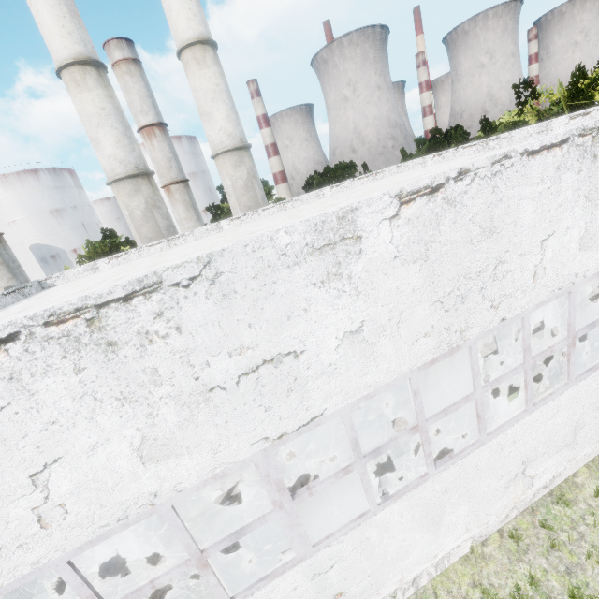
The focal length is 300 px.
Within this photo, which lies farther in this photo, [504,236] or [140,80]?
[140,80]

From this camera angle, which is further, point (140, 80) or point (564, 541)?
point (140, 80)

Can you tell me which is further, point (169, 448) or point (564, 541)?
point (564, 541)

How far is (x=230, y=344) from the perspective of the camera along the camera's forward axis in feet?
12.3

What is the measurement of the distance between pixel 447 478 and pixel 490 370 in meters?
7.16

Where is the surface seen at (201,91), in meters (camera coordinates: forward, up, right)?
(19.28, 13.41, -6.30)

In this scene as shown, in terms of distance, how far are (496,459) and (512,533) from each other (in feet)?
6.43

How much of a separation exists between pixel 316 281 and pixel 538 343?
12558mm

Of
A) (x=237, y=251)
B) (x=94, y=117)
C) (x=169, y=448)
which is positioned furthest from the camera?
(x=94, y=117)

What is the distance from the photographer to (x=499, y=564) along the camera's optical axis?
20.8 ft

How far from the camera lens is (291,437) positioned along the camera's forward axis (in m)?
4.41

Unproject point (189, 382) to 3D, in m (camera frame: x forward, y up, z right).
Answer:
(3.66, -1.01, -1.35)

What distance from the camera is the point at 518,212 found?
488 centimetres

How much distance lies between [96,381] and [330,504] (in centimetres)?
778

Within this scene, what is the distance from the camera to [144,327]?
335 cm

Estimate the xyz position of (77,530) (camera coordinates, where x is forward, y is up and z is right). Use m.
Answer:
(3.61, -2.78, -2.68)

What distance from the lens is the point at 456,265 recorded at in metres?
4.68

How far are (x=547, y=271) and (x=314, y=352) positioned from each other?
468cm

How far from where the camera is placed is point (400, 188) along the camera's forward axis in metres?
4.04

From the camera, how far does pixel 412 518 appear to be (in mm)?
5750

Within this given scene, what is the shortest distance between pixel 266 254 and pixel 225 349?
1287mm

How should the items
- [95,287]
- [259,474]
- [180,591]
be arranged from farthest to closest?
[95,287] → [180,591] → [259,474]

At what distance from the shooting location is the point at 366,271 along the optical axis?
4160 millimetres
